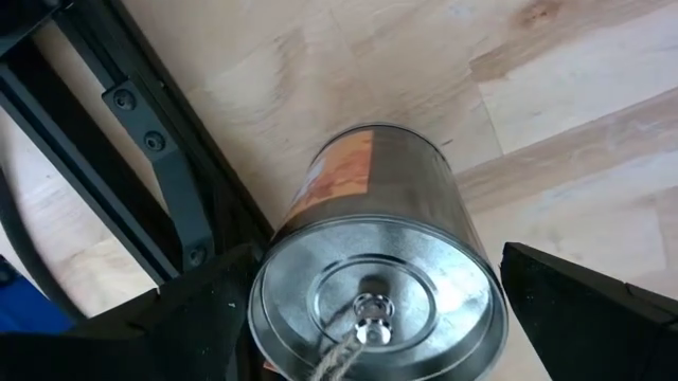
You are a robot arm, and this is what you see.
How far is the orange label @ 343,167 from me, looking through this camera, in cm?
12.4 cm
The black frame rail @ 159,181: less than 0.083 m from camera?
No
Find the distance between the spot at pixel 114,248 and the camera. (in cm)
21.5 cm
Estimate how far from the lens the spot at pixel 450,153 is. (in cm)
17.6 cm
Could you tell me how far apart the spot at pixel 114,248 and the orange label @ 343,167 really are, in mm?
176 mm
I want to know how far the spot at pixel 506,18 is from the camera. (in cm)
14.4 cm
